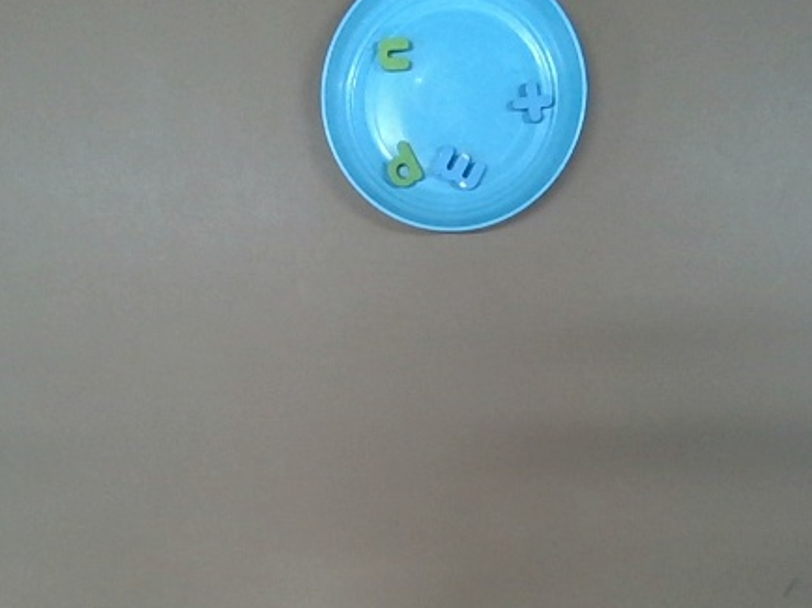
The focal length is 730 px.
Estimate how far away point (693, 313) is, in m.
0.591
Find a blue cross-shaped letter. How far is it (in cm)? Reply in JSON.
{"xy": [528, 101], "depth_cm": 55.8}
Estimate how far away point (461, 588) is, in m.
0.647
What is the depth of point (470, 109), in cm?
56.4
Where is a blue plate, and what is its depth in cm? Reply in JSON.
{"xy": [453, 92], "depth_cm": 56.2}
